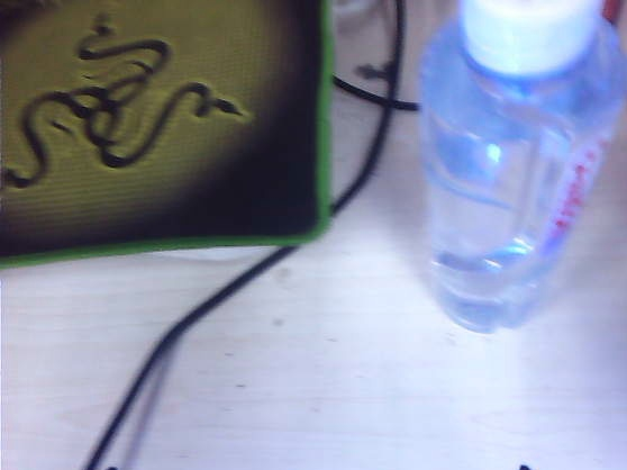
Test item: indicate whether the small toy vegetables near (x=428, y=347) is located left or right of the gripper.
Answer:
The camera can't see the small toy vegetables from here.
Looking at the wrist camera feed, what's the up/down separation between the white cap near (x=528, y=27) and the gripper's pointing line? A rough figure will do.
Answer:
3 in up.
